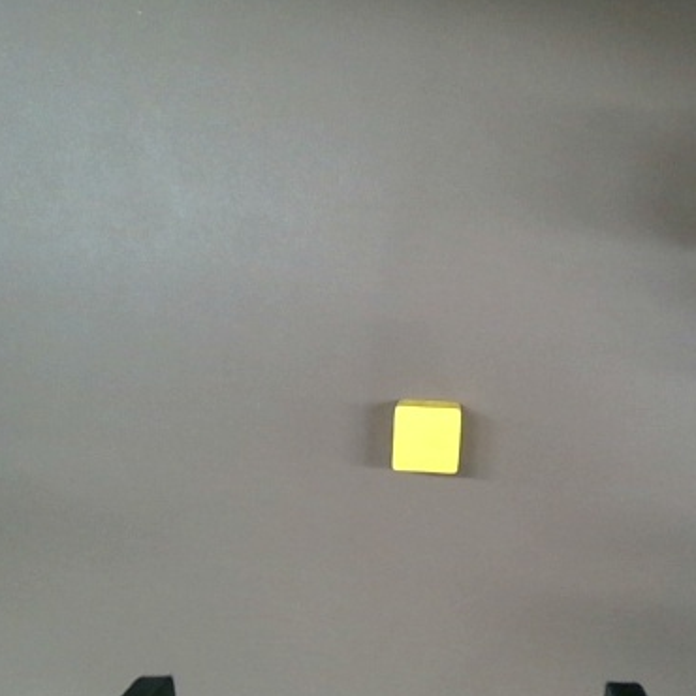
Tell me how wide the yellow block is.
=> 51 mm
